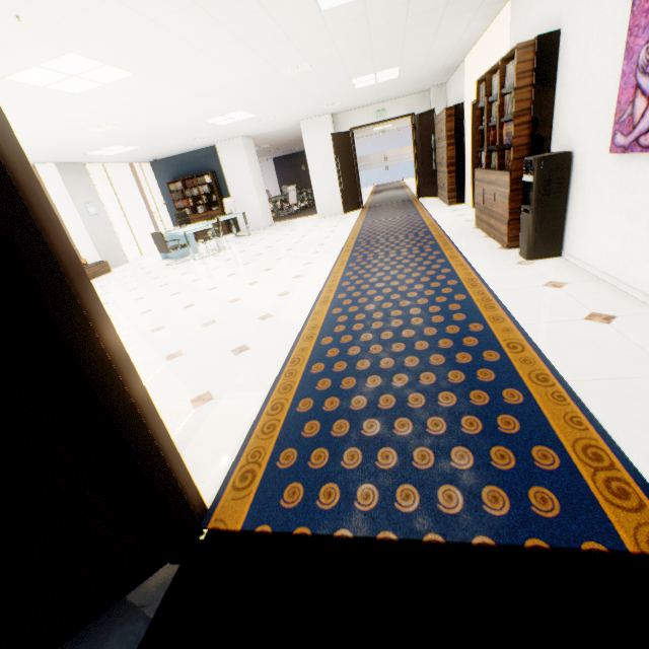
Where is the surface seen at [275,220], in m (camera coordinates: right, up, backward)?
(-2.09, 4.41, -13.78)

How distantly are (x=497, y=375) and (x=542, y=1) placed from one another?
442 centimetres

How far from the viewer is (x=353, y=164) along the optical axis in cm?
1090

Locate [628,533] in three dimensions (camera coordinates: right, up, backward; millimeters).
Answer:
(1091, -752, -1166)

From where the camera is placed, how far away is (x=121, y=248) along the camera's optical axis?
10.5 meters

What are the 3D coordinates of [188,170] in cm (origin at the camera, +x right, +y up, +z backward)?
(-503, 566, -1196)

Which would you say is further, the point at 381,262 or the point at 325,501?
the point at 381,262

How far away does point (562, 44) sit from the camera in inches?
130

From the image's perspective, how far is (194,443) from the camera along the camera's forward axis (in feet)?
6.78

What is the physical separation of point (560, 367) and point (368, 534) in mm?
1596

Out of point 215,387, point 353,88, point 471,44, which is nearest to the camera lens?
point 215,387

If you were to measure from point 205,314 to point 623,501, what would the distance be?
165 inches

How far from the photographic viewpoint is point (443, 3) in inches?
162

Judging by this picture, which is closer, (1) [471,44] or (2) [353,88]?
(1) [471,44]

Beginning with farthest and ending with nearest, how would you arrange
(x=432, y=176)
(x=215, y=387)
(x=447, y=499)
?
1. (x=432, y=176)
2. (x=215, y=387)
3. (x=447, y=499)

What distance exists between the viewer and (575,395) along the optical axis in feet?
5.90

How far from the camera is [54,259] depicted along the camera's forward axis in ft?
3.13

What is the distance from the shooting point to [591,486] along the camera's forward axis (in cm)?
134

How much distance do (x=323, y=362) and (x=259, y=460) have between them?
1.00 metres

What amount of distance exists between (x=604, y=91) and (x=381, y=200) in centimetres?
1049

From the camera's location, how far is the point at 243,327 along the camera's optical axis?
3.68 metres

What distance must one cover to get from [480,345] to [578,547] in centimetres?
144

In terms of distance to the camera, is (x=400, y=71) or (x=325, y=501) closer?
(x=325, y=501)
